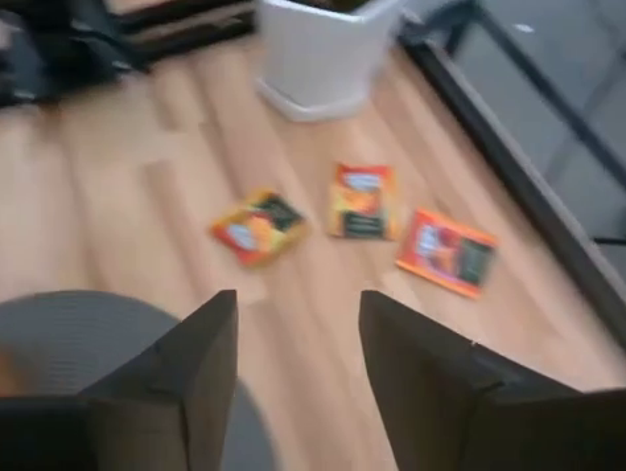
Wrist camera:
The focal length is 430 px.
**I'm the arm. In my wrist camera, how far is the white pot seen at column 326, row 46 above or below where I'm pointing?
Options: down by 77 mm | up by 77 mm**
up by 77 mm

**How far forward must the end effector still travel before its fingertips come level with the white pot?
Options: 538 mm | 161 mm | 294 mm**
294 mm

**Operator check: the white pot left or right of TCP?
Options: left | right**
right

